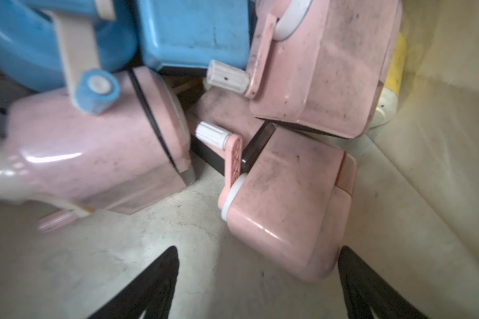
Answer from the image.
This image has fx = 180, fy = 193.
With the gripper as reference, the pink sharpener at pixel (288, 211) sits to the right.
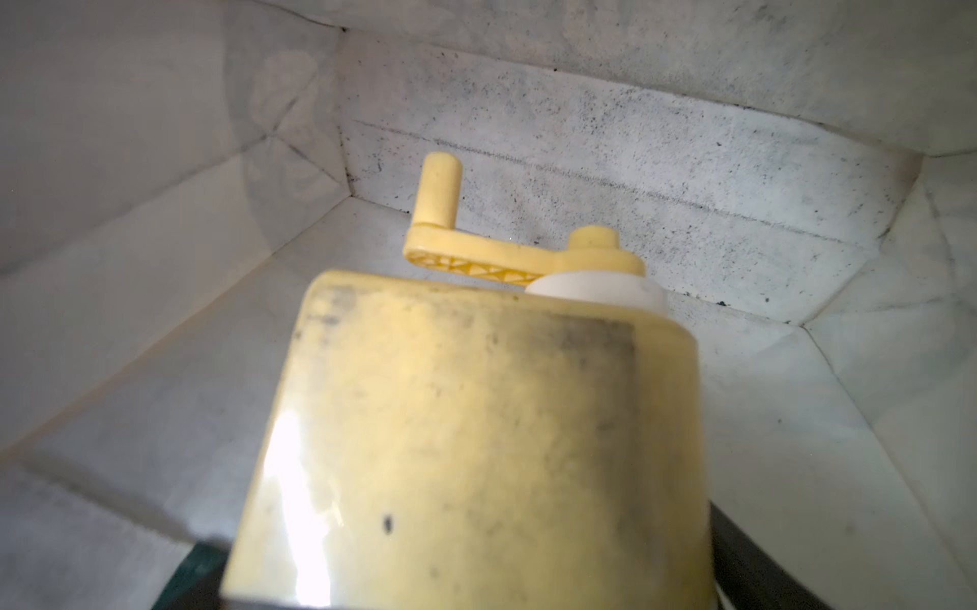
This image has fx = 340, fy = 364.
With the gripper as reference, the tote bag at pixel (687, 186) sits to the right.
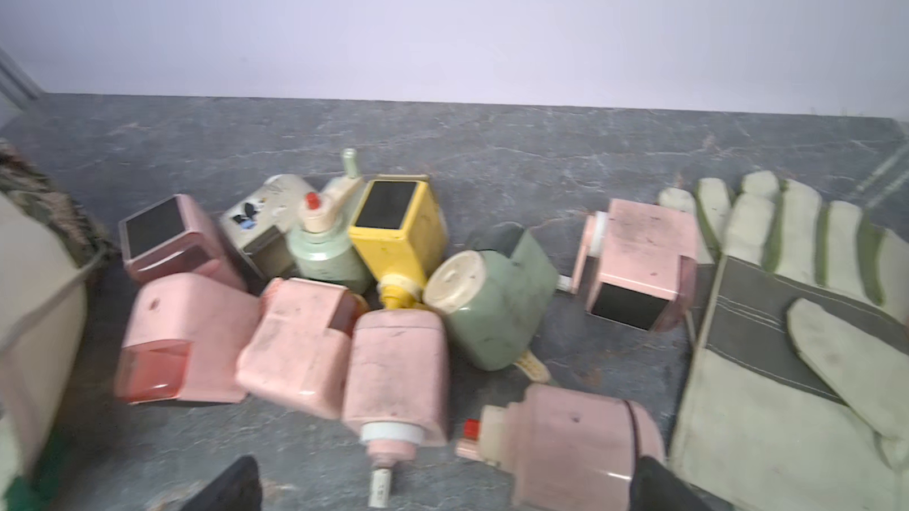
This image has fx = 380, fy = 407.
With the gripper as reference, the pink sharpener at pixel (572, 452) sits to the right.
